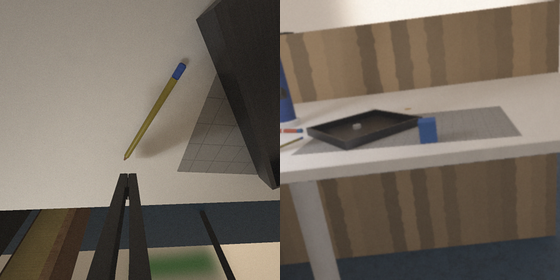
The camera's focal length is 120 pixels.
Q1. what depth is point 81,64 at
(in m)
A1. 0.096 metres

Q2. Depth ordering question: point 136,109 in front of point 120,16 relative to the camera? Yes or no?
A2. no

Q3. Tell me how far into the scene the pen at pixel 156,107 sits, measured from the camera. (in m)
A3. 0.113 metres

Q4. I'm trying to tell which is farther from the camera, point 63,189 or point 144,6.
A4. point 63,189

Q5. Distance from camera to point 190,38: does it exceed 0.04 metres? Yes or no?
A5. yes

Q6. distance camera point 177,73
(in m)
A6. 0.097 metres

